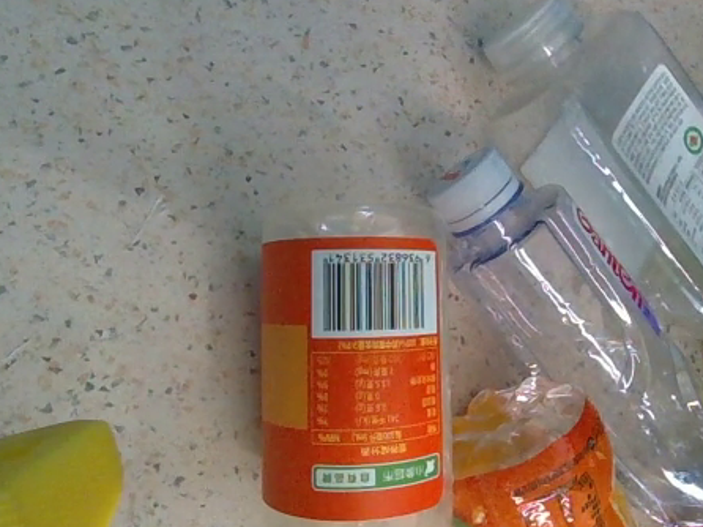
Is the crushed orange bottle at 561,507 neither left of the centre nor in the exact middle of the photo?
yes
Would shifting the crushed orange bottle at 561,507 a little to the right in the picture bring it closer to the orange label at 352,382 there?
no
